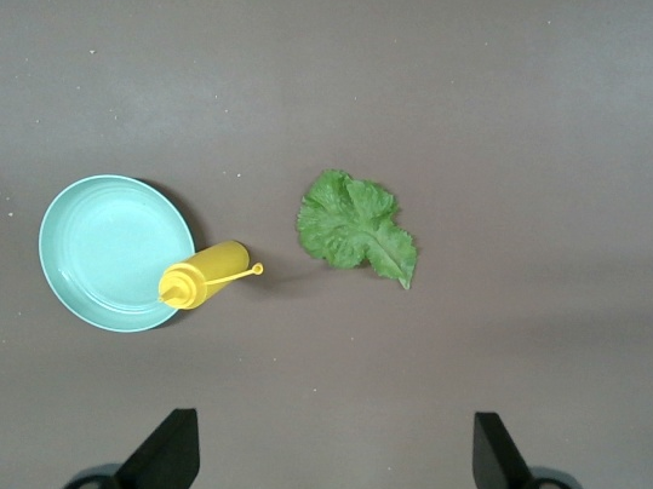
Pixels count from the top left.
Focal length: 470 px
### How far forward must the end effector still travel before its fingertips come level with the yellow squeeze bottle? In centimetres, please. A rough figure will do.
28 centimeters

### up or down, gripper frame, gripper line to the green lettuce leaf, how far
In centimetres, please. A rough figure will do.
up by 4 centimeters

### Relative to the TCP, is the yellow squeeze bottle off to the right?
no

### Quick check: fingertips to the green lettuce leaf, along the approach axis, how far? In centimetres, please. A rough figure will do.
41 centimeters

